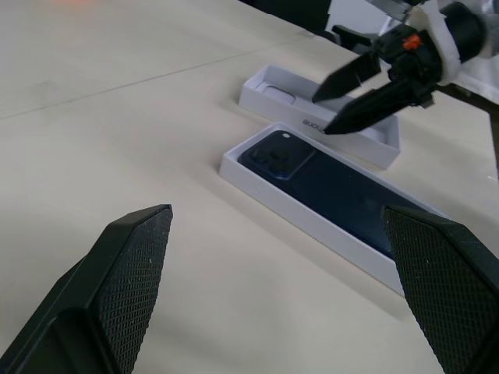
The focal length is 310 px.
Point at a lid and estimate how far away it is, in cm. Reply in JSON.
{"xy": [274, 80], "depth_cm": 38.7}
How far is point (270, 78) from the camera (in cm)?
38.8
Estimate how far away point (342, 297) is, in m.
0.186
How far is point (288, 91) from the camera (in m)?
0.385
